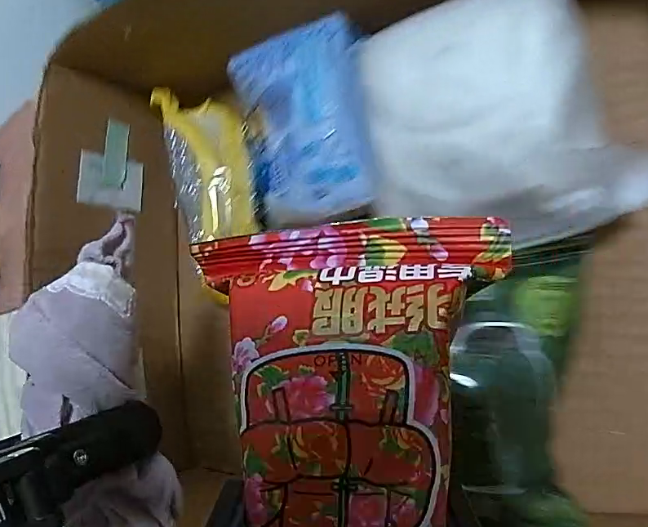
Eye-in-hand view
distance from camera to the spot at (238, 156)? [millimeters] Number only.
239

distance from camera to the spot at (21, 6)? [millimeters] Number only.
578

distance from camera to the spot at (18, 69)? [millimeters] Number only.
584

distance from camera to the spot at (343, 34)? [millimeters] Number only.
208

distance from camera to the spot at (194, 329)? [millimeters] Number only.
285

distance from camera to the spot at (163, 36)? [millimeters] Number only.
227

